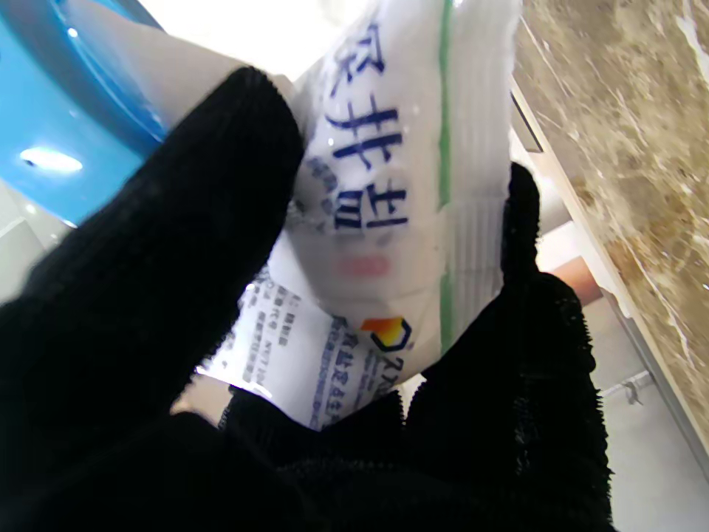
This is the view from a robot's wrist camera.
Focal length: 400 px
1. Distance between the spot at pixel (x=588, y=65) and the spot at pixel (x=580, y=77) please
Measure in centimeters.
2
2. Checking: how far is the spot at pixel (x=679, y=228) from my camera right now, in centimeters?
33
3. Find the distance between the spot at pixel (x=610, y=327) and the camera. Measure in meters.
0.60
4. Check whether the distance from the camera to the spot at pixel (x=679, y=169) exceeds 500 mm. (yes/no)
no
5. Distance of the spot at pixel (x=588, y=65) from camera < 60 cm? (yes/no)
yes
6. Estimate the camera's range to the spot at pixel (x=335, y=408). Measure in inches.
4
